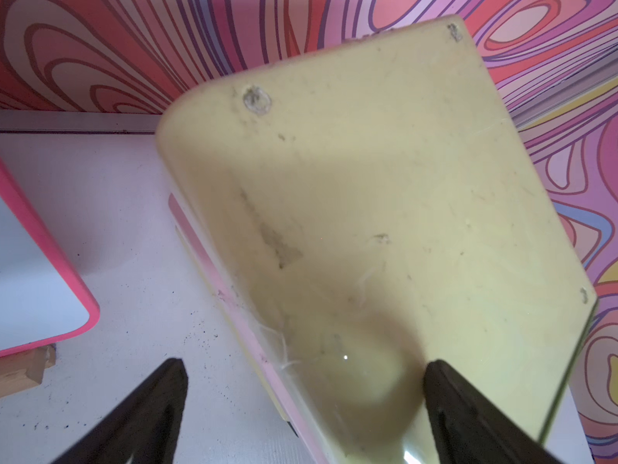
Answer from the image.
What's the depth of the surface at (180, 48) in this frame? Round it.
25 cm.
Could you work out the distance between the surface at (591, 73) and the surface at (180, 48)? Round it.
67 cm.
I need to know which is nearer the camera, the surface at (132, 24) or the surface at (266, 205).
The surface at (266, 205).
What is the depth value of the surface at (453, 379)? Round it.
8 cm.
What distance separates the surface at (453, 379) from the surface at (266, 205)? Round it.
8 cm.
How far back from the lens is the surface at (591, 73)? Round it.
46 cm.
